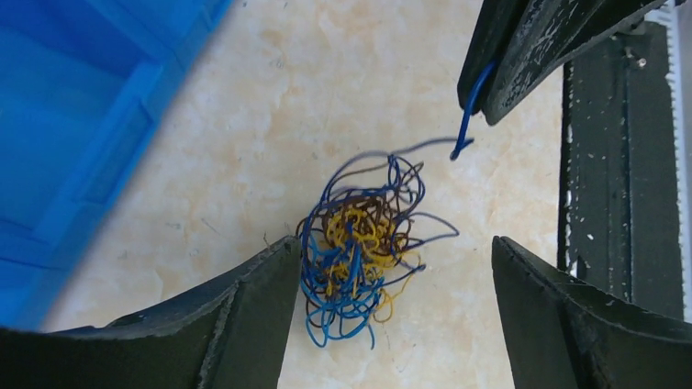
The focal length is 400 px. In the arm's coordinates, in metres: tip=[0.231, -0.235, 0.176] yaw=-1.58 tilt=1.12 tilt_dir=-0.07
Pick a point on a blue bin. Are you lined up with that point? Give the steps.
Blue bin: at (104, 35)
Where the gripper would land if lowered vertically: (370, 272)
Gap right in the image ≈ -0.173 m
Gap up in the image ≈ 0.140 m
Image right, in the arm's axes = (cos(yaw), sin(yaw)) = (cos(-1.58), sin(-1.58)) = (-0.009, -1.000)
Image up, in the arm's axes = (-sin(yaw), cos(yaw)) = (1.000, -0.009)
Move = gap right × image right + gap up × image up = -0.173 × (-0.009, -1.000) + 0.140 × (1.000, -0.009) = (0.142, 0.172) m
Target = tip + move = (0.231, -0.235) + (0.142, 0.172) = (0.373, -0.063) m
Length of the move = √(0.142² + 0.172²) = 0.223 m
Lined up (within 0.02 m)? 0.223 ≥ 0.02, so no
